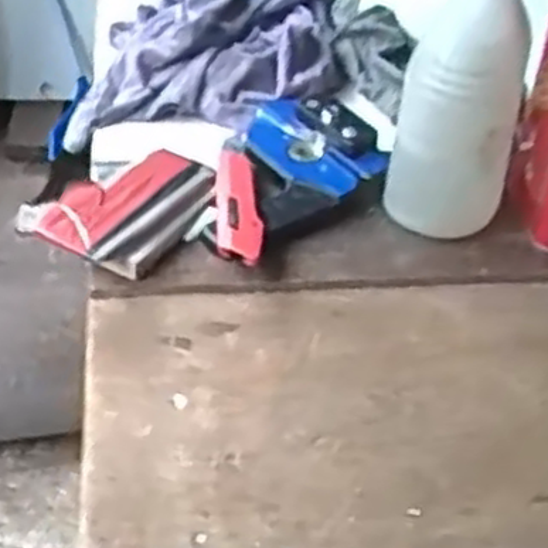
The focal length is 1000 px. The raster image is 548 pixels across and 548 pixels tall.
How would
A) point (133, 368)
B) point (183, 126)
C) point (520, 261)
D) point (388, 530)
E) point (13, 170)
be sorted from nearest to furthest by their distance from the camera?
point (388, 530) → point (133, 368) → point (520, 261) → point (183, 126) → point (13, 170)

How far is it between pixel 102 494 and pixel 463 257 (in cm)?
33.0

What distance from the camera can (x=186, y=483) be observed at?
612 mm

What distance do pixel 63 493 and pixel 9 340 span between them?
0.28 m

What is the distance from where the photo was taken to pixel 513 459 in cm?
63.1

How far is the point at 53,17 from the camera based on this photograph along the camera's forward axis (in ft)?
8.11

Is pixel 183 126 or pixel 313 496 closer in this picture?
pixel 313 496

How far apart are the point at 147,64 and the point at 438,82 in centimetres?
28.9

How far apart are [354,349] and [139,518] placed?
213 millimetres

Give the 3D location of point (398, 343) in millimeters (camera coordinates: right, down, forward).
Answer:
(86, 48, 703)

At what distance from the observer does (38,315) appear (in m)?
1.47

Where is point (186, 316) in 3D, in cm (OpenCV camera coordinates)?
(-6.3, 3.0, 71.3)

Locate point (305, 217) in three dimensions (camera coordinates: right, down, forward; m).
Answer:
(0.023, -0.043, 0.774)

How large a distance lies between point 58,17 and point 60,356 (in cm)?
124.9

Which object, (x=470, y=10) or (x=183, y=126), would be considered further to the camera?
(x=183, y=126)

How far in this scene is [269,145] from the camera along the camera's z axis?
0.85 m

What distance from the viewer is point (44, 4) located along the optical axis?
247.2 cm

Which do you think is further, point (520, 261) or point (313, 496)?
point (520, 261)

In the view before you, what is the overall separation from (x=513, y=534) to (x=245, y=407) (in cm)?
17.9

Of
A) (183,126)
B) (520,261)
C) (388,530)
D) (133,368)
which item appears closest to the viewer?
(388,530)

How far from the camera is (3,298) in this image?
147.9 cm

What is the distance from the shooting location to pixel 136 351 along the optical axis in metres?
0.70

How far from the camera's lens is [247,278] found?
28.80 inches
